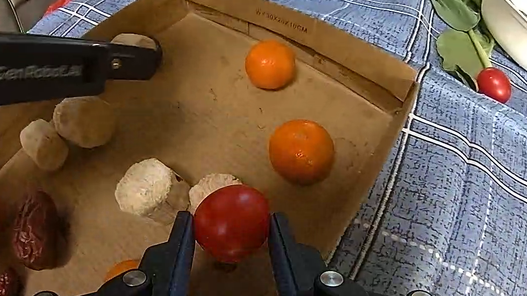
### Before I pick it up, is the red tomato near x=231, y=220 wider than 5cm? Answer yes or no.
no

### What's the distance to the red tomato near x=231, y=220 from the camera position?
10.7cm

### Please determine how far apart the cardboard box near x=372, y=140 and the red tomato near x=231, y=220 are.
10.9cm

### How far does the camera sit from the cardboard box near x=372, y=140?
16.9cm

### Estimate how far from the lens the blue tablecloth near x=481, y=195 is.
13.8cm

